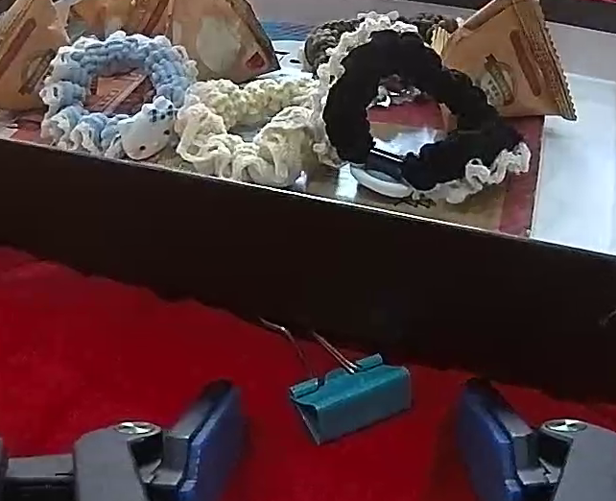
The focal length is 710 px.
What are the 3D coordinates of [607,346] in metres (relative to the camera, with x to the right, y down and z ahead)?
(0.069, 0.023, 0.155)

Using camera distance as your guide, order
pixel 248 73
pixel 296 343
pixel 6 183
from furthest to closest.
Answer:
pixel 248 73 → pixel 6 183 → pixel 296 343

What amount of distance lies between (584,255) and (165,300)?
11.6 cm

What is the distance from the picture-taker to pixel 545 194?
0.230 metres

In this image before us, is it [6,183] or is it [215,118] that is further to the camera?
[215,118]

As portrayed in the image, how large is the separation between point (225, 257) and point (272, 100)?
10.0 centimetres

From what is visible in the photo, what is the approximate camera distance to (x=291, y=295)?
18.5 centimetres

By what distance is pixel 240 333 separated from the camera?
19.1 cm

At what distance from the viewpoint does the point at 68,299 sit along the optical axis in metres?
0.204

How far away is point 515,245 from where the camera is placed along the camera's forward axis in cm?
15.0

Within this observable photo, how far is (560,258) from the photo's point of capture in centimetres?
14.7

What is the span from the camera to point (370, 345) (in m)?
0.183

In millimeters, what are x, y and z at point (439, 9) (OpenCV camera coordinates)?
(65, -119, 336)

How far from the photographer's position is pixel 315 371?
7.04 inches

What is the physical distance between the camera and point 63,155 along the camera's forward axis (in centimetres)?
19.1

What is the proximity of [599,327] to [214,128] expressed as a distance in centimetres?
14.8

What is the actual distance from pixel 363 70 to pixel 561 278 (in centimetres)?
10.8

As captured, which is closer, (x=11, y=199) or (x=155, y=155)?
(x=11, y=199)

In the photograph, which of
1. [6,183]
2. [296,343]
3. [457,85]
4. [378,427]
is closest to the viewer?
[378,427]

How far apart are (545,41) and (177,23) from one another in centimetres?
15.0

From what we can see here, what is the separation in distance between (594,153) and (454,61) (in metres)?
0.064

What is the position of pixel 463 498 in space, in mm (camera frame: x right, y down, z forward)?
(33, 54, 147)
